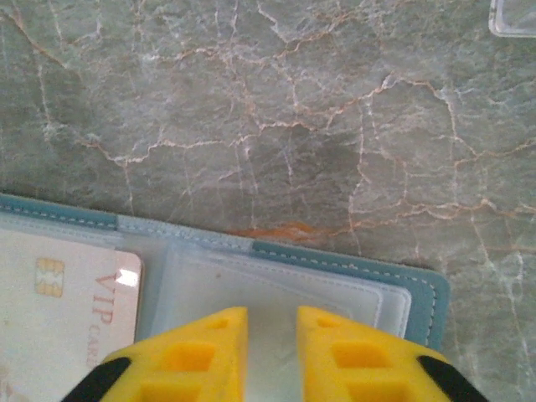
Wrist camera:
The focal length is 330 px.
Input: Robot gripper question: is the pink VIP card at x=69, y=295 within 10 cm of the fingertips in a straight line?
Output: yes
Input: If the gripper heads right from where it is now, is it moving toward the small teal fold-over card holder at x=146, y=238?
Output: no
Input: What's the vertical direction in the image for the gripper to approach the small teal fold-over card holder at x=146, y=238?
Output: up
